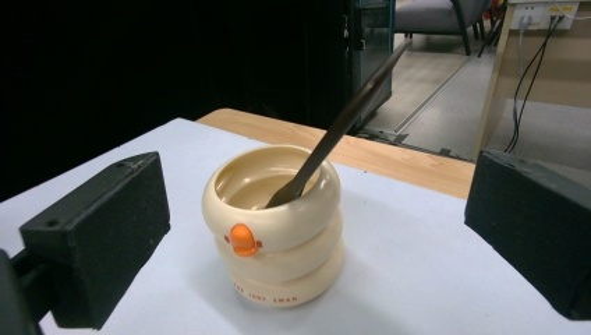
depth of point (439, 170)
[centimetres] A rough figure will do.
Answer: approx. 39 cm
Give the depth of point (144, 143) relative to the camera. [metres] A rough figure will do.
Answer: approx. 0.51 m
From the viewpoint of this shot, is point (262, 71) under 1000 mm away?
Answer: no
